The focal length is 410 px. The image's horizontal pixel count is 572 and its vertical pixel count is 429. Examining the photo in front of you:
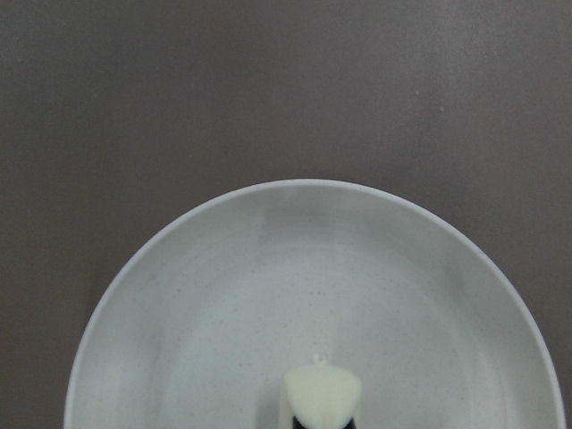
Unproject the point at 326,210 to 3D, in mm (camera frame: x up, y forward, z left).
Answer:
(1, 184, -18)

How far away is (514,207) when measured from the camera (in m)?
0.20

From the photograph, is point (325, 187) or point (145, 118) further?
point (145, 118)

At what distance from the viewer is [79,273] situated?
203mm

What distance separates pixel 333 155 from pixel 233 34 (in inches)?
3.26

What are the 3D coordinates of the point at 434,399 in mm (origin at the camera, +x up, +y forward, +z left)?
(-81, 180, -64)

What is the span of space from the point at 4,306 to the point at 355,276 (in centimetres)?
17.2

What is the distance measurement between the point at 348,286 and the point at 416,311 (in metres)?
0.03

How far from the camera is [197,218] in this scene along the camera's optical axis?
180 millimetres

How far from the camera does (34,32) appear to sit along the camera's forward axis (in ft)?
0.73

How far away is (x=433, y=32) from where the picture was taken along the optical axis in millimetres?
209

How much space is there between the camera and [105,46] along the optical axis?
21.8cm

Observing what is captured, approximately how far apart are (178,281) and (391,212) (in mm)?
99

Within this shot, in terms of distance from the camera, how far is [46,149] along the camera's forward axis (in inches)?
8.38

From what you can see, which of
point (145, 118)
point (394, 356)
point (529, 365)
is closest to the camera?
point (529, 365)

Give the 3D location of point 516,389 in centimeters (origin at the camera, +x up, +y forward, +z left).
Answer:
(-7.2, 16.9, -9.4)

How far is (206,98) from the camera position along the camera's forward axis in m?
0.21

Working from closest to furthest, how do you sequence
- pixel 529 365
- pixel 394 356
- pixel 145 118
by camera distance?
pixel 529 365 → pixel 394 356 → pixel 145 118

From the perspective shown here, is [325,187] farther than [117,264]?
No

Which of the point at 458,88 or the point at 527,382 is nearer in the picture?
the point at 527,382

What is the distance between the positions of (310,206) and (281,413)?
93mm

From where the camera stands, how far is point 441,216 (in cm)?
19.6

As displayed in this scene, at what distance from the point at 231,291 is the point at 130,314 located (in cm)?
4.5
